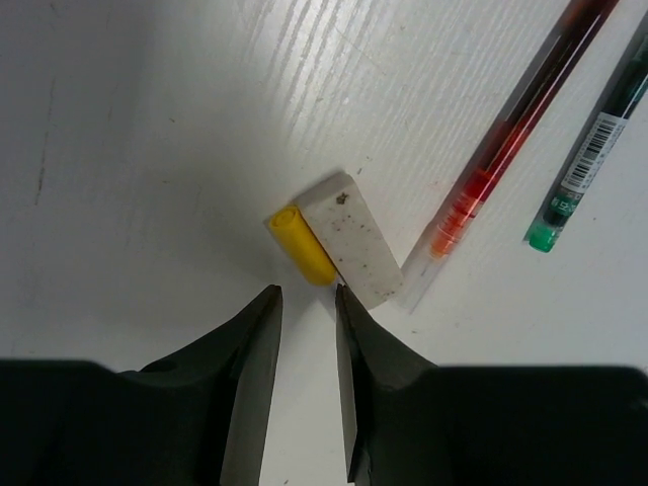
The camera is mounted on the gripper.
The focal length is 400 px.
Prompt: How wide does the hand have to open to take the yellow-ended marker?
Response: Around 1.1 centimeters

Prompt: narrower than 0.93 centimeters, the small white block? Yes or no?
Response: No

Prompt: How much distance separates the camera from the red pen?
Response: Around 12.4 centimeters

